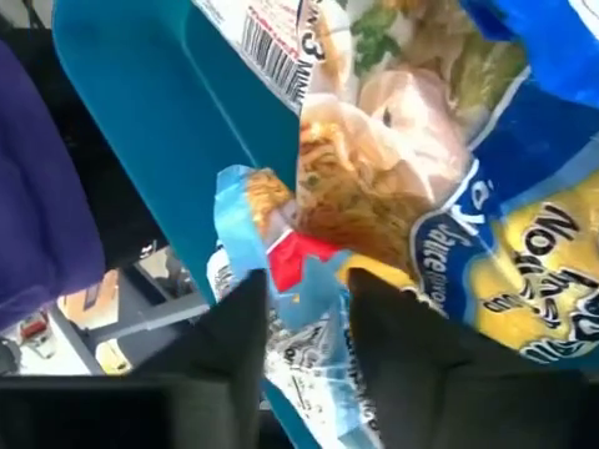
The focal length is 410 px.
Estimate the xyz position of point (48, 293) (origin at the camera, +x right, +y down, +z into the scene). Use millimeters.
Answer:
(-322, 89, 501)

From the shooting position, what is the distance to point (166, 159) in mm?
196

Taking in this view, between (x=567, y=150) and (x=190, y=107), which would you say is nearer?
(x=567, y=150)

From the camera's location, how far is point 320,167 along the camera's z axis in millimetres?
100

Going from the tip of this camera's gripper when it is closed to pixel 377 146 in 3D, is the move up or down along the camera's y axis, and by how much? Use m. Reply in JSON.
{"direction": "up", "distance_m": 0.035}

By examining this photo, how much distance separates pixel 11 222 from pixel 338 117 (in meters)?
0.51

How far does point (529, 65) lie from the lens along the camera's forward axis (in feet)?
0.24

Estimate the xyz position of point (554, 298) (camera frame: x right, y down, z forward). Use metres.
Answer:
(0.067, 0.020, 0.111)

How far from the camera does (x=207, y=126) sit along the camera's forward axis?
218mm

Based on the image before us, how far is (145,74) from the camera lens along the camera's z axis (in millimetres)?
204

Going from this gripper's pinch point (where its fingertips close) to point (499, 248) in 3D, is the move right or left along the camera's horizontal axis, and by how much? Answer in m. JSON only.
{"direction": "right", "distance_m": 0.045}

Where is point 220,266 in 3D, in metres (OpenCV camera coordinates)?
(-0.027, 0.014, 0.137)

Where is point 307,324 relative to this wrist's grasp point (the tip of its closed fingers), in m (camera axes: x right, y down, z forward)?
(-0.003, 0.010, 0.003)

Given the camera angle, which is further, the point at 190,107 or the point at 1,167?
the point at 1,167

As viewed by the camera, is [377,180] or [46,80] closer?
[377,180]

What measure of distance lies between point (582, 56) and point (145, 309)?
3.986ft

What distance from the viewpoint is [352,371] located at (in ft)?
0.35

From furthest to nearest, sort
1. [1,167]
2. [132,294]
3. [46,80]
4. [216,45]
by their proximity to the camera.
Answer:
1. [132,294]
2. [46,80]
3. [1,167]
4. [216,45]

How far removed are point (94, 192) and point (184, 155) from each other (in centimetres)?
41.6

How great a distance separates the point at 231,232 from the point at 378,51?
0.08 meters

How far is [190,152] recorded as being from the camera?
205mm

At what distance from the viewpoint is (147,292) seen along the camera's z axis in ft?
3.74

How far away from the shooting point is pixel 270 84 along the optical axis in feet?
0.50

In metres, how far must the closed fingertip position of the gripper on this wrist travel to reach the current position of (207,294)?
0.09

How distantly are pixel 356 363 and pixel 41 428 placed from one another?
0.08 meters

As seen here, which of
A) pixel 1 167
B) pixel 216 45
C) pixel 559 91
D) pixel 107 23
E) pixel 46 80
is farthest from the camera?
pixel 46 80

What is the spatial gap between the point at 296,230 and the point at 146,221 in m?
0.56
